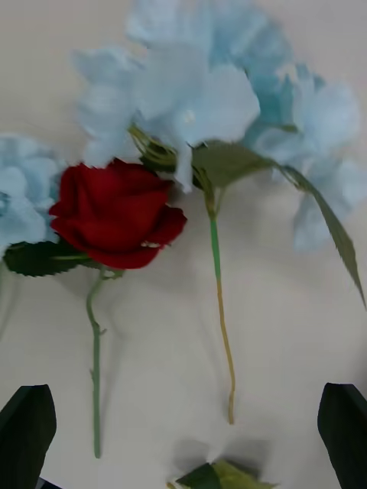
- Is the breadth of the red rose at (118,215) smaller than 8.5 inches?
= Yes.
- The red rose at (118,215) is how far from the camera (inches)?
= 7.4
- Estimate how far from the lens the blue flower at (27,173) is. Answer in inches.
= 8.6
